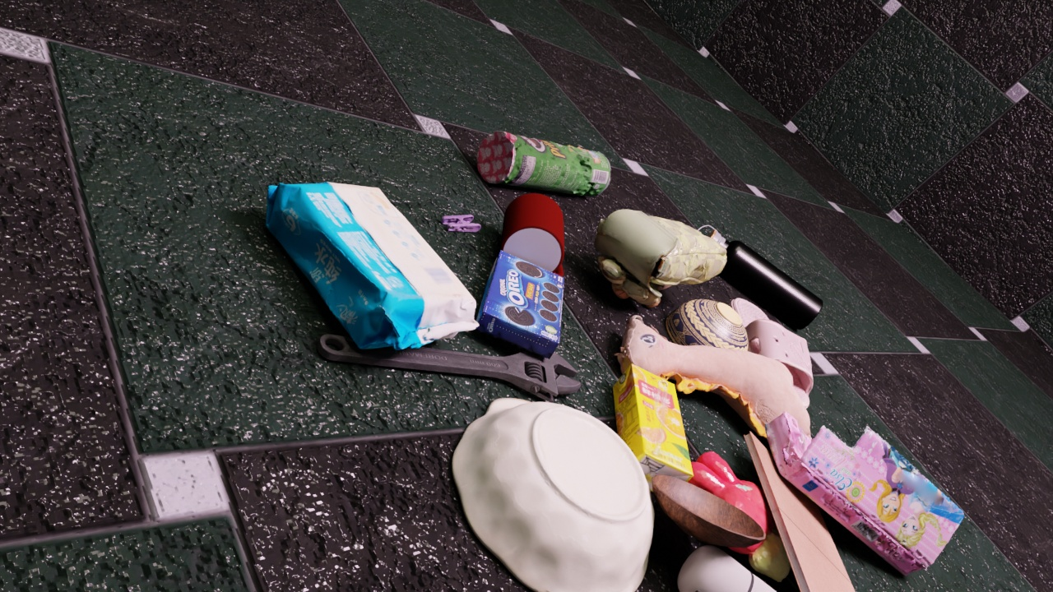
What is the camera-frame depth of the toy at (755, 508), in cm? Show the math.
Edge pixels: (704, 452), (782, 581)
Real size across the line of sight ≈ 14.3 cm
Size in the image = √((782 - 704)² + (581 - 452)²) = 151 px
Focal length ≈ 750 px
Distance = focal length · real size / size in the image = 750 · 14.3 / 151 = 71.0 cm
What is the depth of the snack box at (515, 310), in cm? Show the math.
Edge pixels: (485, 288), (562, 320)
Real size across the line of sight ≈ 8.7 cm
Size in the image = √((562 - 485)² + (320 - 288)²) = 83 px
Distance = focal length · real size / size in the image = 750 · 8.7 / 83 = 78.6 cm
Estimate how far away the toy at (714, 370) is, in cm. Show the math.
Edge pixels: (620, 347), (810, 418)
Real size across the line of sight ≈ 23.4 cm
Size in the image = √((810 - 620)² + (418 - 347)²) = 203 px
Distance = focal length · real size / size in the image = 750 · 23.4 / 203 = 86.5 cm
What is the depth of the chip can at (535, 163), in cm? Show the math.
Edge pixels: (476, 155), (611, 172)
Real size across the line of sight ≈ 19.5 cm
Size in the image = √((611 - 476)² + (172 - 155)²) = 136 px
Distance = focal length · real size / size in the image = 750 · 19.5 / 136 = 107.5 cm
